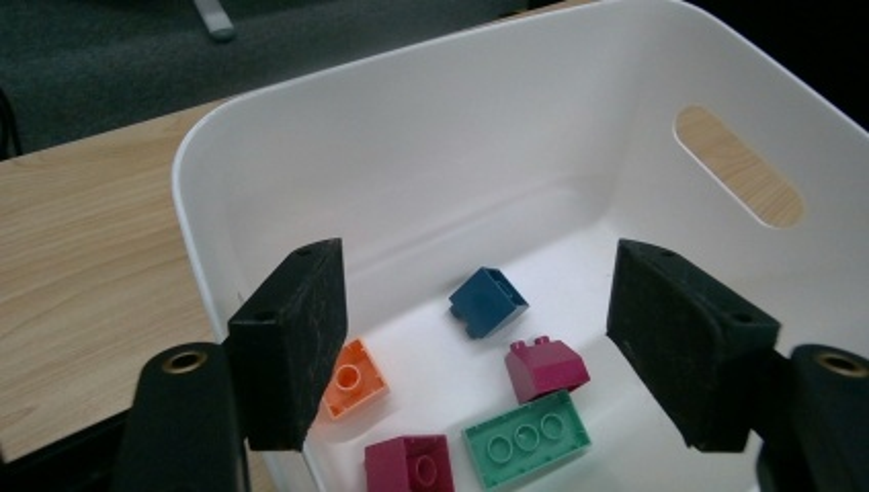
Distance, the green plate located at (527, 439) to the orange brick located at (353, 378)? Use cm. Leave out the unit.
9.8

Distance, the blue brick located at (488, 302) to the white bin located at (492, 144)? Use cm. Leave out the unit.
9.3

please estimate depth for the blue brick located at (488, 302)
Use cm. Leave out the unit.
25.7

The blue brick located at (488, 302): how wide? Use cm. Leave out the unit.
3.5

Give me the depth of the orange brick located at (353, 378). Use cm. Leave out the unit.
23.1

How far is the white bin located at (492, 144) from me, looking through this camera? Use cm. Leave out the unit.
26.3

